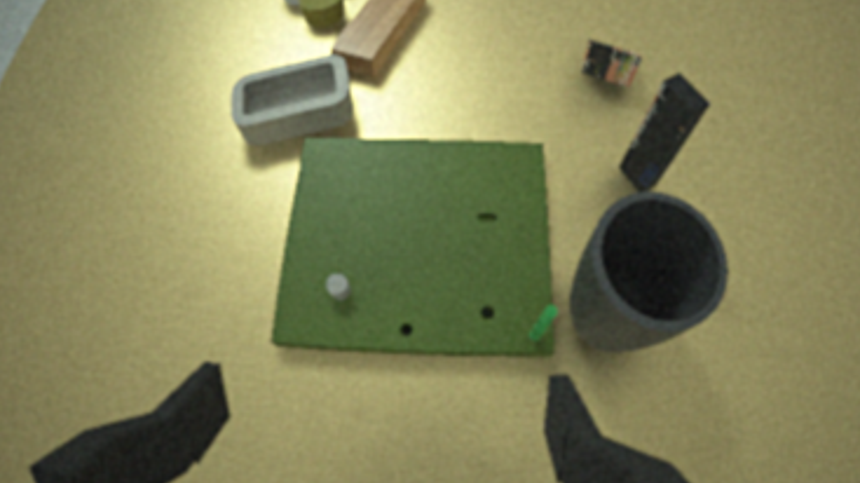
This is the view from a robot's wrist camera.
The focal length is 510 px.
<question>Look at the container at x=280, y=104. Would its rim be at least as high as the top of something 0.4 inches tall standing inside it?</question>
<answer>Yes.</answer>
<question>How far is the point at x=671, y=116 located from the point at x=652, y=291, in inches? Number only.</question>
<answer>4.2</answer>
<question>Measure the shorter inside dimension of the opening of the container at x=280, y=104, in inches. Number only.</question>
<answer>1.3</answer>
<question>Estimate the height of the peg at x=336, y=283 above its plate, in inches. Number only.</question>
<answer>0.4</answer>
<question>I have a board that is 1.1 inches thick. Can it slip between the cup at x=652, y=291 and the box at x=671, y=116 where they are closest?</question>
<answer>Yes.</answer>
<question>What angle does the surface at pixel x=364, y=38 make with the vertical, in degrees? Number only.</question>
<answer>90</answer>
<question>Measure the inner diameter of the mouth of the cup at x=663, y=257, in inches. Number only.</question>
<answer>2.4</answer>
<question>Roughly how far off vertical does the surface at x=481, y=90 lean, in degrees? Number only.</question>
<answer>90</answer>
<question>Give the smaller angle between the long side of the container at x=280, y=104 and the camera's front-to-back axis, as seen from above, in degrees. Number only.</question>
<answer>82</answer>
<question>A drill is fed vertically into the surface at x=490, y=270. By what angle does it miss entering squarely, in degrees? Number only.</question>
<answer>0</answer>
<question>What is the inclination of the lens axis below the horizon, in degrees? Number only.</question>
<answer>66</answer>
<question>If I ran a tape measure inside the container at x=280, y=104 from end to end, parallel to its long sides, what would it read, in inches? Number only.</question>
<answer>2.8</answer>
